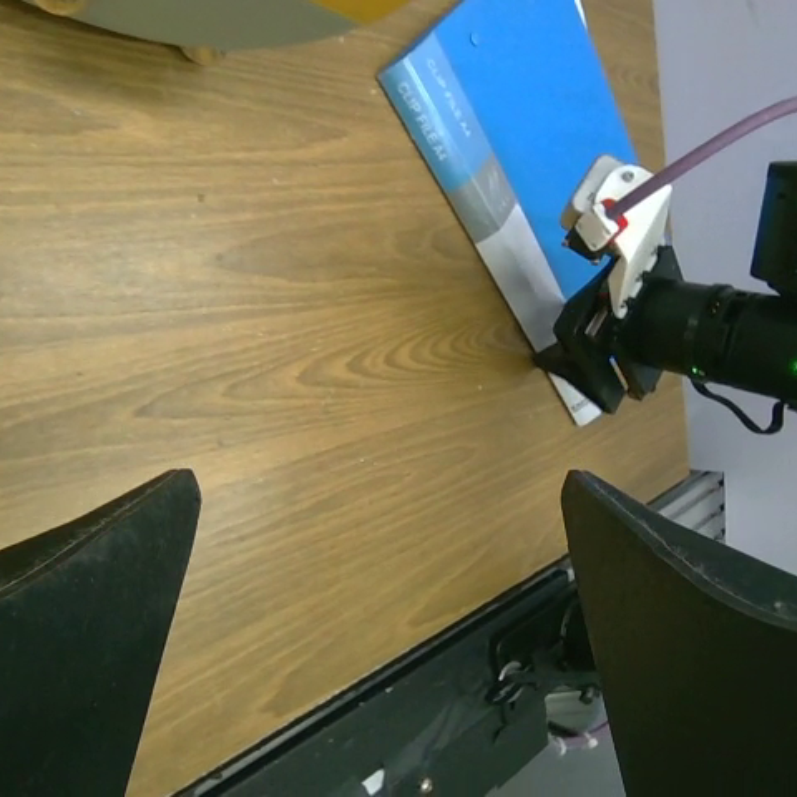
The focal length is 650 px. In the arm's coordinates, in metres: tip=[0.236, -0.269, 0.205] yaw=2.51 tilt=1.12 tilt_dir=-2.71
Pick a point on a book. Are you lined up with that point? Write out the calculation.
Book: pixel (503, 100)
Spot straight below the gripper: (88, 460)
Gap right in the picture: about 0.269 m
Gap up in the picture: about 0.247 m
Picture right, in the arm's axes = (cos(yaw), sin(yaw)) = (cos(2.51), sin(2.51)) = (-0.807, 0.590)
Picture up, in the arm's axes = (-sin(yaw), cos(yaw)) = (-0.590, -0.807)
Move = gap right * picture right + gap up * picture up = 0.269 * (-0.807, 0.590) + 0.247 * (-0.590, -0.807) = (-0.363, -0.041) m
Target = tip + move = (0.236, -0.269) + (-0.363, -0.041) = (-0.127, -0.310) m
Length of the move = sqrt((-0.363)^2 + (-0.041)^2) = 0.365 m
Lined up (within 0.02 m)? 0.365 >= 0.02, so no
